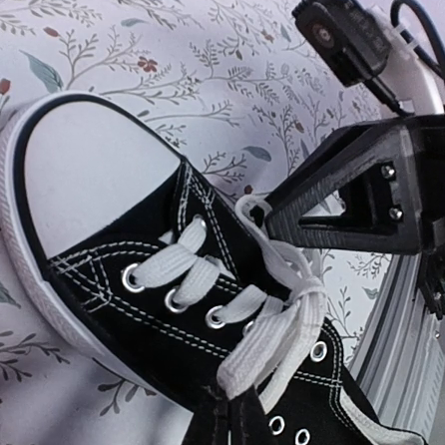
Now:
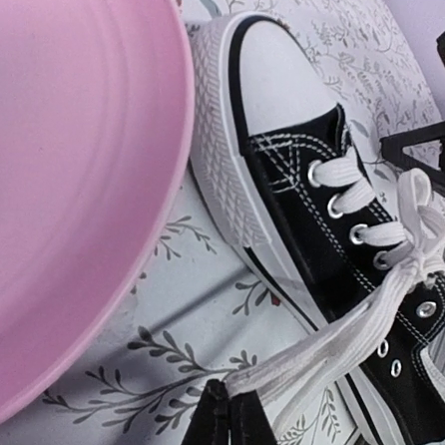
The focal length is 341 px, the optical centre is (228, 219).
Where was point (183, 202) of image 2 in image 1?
[22, 322]
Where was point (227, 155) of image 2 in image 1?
[34, 281]
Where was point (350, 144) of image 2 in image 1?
[196, 215]
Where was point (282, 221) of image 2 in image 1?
[106, 338]
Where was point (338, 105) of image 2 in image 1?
[178, 170]
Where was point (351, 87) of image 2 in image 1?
[246, 106]
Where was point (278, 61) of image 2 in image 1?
[73, 155]
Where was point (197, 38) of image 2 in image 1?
out of view
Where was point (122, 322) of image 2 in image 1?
out of view
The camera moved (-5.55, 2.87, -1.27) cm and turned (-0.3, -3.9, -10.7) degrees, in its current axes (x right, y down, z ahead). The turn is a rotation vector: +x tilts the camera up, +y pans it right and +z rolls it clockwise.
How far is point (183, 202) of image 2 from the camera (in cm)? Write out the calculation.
In image 1: (22, 322)
Lens distortion: too large to triangulate
Depth by eye ≈ 12.2 cm
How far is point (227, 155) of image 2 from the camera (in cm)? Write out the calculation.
In image 1: (34, 281)
Lens distortion: too large to triangulate
Depth by eye ≈ 10.9 cm
